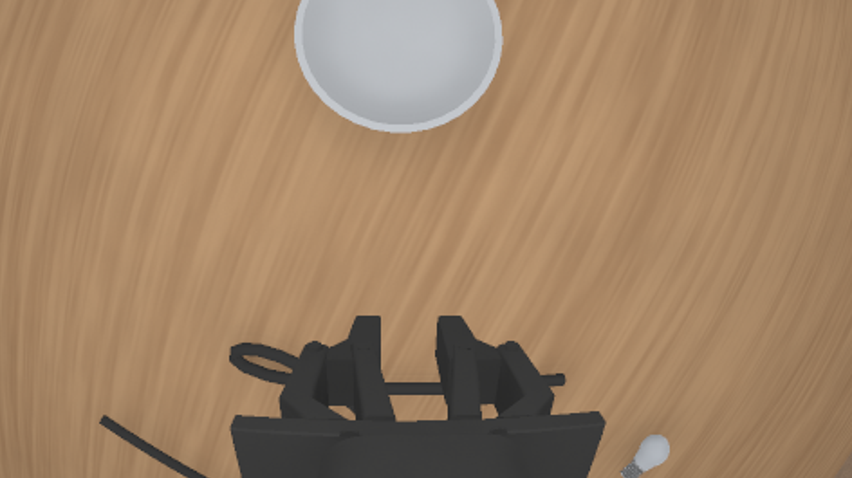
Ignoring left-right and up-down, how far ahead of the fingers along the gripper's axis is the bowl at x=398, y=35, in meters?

0.043 m

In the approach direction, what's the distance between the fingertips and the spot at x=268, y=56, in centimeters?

4.7 cm

